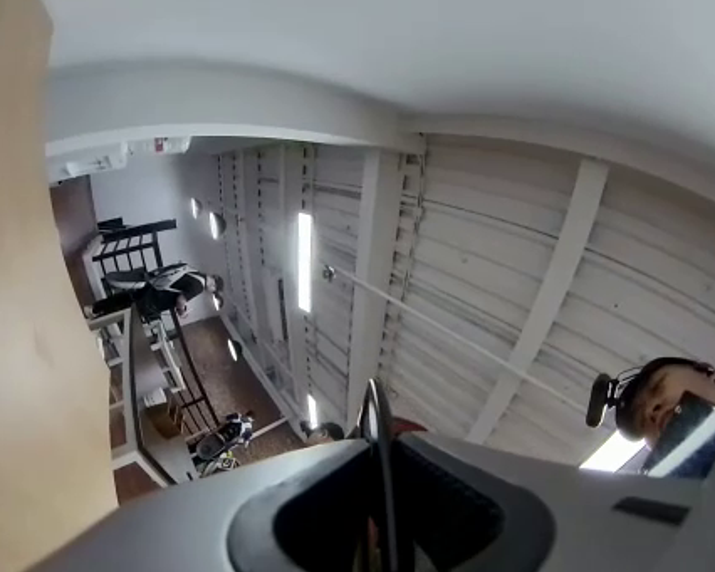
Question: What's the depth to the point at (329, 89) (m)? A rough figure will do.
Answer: 1.3

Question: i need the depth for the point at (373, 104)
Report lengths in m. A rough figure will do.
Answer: 1.5

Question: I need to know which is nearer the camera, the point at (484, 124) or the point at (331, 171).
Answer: point at (484, 124)

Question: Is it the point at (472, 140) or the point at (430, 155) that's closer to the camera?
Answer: point at (472, 140)

